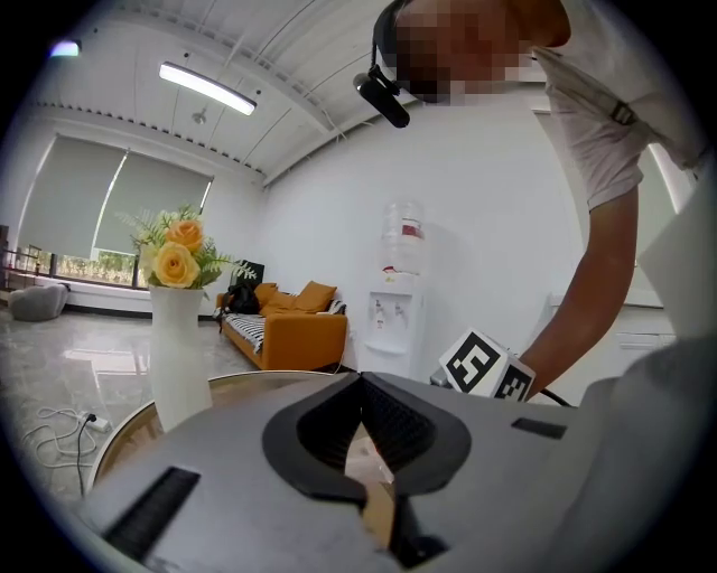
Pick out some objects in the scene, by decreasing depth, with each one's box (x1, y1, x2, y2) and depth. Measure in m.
- orange pillow: [254, 283, 278, 309], 2.077 m
- orange pillow: [260, 291, 296, 317], 1.727 m
- black bag: [223, 282, 260, 314], 1.610 m
- orange pillow: [294, 281, 336, 312], 1.468 m
- orange sofa: [222, 313, 347, 370], 0.992 m
- white water dispenser: [362, 273, 425, 378], 0.869 m

